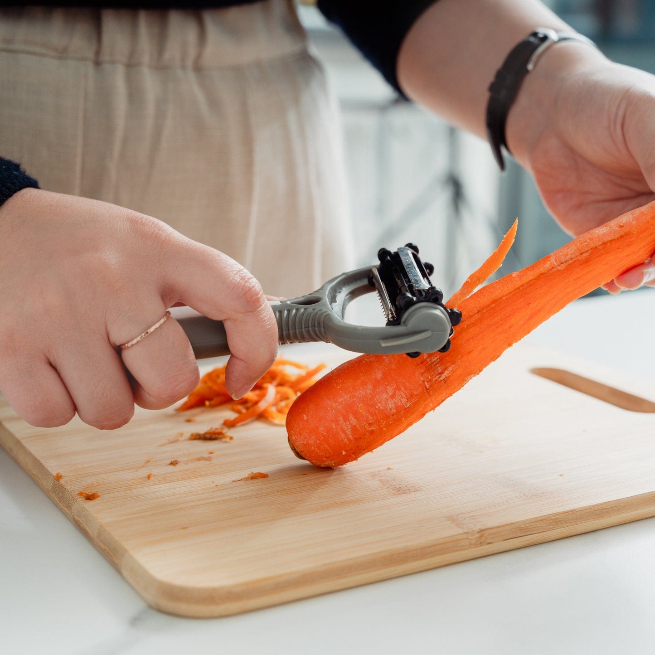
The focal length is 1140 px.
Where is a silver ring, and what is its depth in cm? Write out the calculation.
Location: (146, 332)
Opposite edges: (121, 350), (169, 315)
Span in the image = sqrt((169 - 121)^2 + (350 - 315)^2) = 59 px
True span ≈ 2.0 cm
Distance from the camera = focal length * true span / span in the image = 1140 * 2.0 / 59 = 38.6 cm
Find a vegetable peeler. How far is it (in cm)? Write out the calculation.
Location: (332, 300)
Opposite edges: (187, 334), (460, 312)
Span in the image = sqrt((460 - 187)^2 + (334 - 312)^2) = 274 px
True span ≈ 9.8 cm
Distance from the camera = focal length * true span / span in the image = 1140 * 9.8 / 274 = 40.8 cm
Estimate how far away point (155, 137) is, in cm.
60.6
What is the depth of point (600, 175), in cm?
55.8
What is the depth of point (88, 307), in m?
0.38
